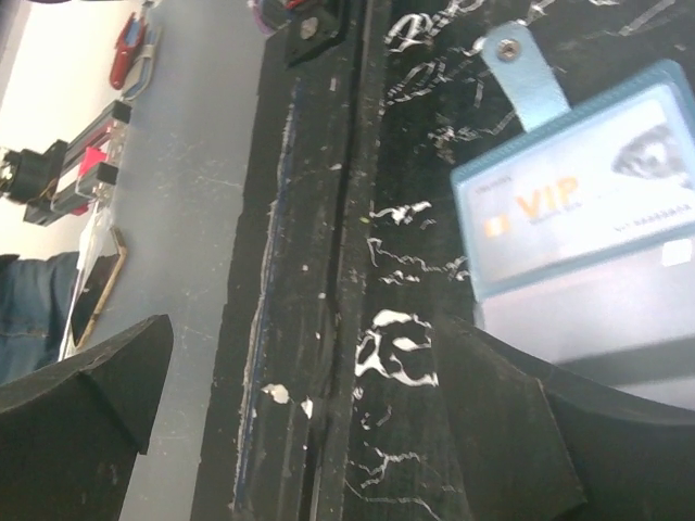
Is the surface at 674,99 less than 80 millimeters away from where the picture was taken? no
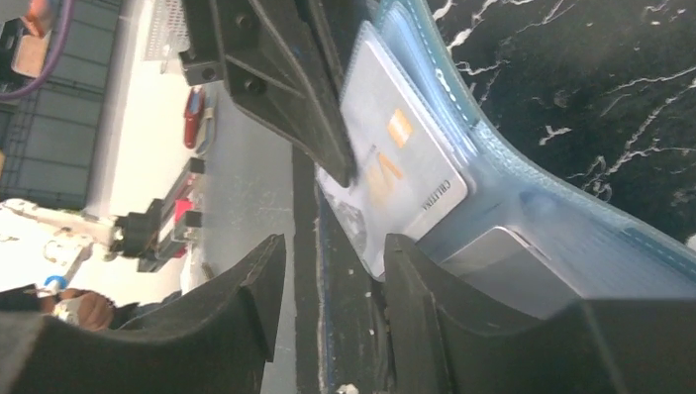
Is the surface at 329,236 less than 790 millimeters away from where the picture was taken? yes
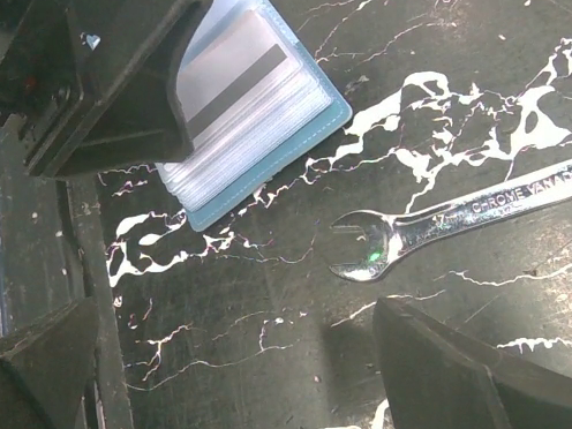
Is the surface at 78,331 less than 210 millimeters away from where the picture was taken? yes
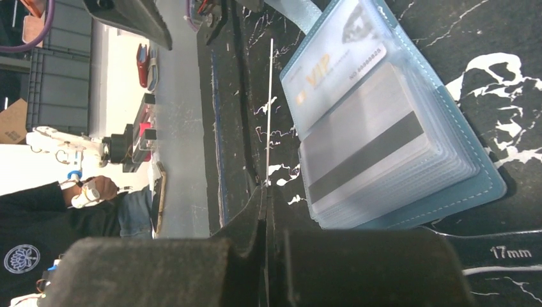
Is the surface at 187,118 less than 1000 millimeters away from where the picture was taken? yes
